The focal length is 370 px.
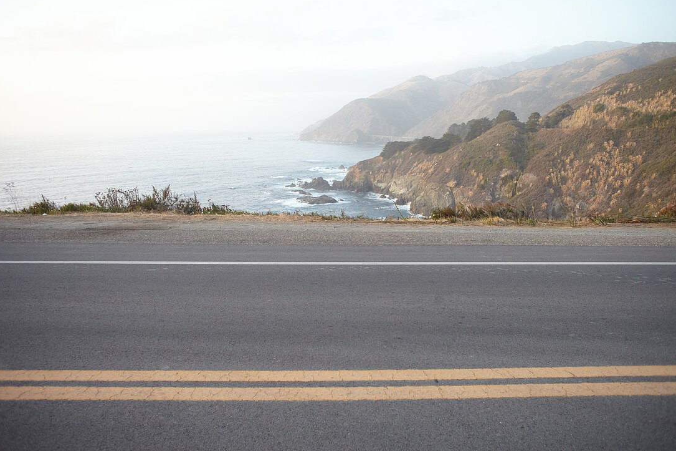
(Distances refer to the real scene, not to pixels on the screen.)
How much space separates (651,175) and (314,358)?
37.8m

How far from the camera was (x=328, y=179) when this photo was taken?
76.6 metres

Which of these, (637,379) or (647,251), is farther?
(647,251)

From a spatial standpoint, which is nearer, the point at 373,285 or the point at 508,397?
the point at 508,397

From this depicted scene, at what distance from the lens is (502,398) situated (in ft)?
9.34

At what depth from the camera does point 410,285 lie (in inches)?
201

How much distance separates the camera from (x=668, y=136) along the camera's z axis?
3264cm

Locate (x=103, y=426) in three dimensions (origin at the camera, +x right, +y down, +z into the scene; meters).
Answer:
(-1.62, 1.39, 2.59)

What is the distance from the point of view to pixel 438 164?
50854mm

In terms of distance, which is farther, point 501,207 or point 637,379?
point 501,207

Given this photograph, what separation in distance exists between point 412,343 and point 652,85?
167ft

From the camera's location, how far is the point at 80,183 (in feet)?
213

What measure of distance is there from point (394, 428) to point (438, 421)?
1.08 ft

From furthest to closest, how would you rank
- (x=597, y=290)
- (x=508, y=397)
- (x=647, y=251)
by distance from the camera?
(x=647, y=251) > (x=597, y=290) > (x=508, y=397)

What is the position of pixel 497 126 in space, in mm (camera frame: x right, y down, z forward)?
(20777, -12827, 48876)

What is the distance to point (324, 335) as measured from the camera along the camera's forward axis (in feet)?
12.4

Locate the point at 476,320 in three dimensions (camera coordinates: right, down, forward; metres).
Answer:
(1.50, 1.03, 4.08)

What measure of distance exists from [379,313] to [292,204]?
4907 cm

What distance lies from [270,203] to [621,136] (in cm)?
4004

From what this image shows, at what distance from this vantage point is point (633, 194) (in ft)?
101

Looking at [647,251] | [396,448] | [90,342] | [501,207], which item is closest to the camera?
[396,448]

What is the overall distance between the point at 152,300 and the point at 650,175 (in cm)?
3837

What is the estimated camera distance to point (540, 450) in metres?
2.40
